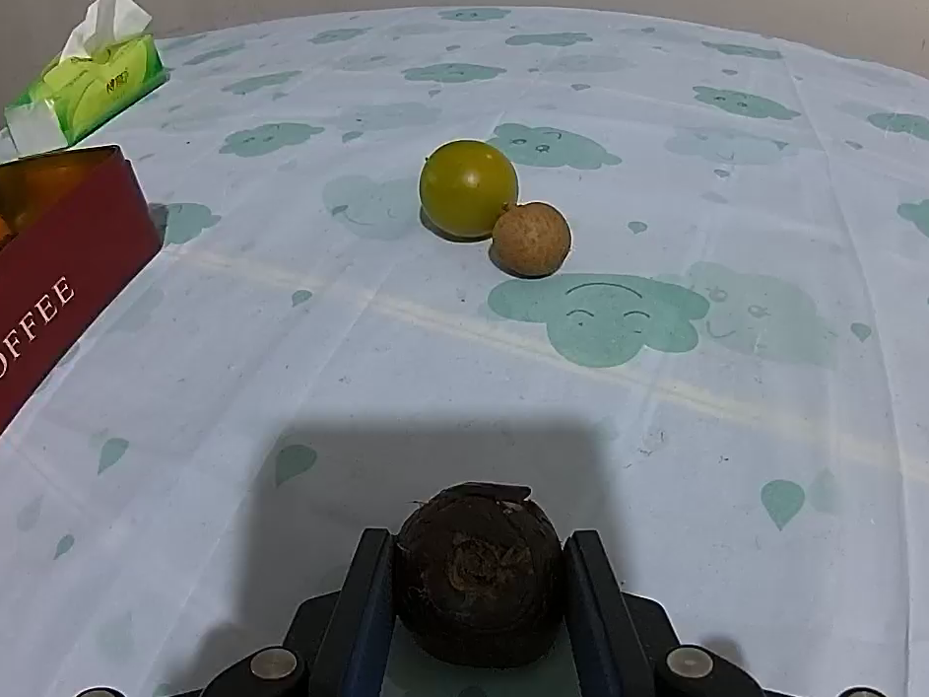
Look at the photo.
Q1. Tell me if the small tan fruit at column 530, row 233 is wider than 61 mm. Reply YES or NO.
A1. NO

Q2. How far does the camera sit from the dark brown fruit at column 481, row 585 (mm)? Digits only.
A2. 106

Q3. Quick check: how far is the small tan fruit at column 530, row 233 from the dark brown fruit at column 481, row 585 (mm)? Digits only.
A3. 120

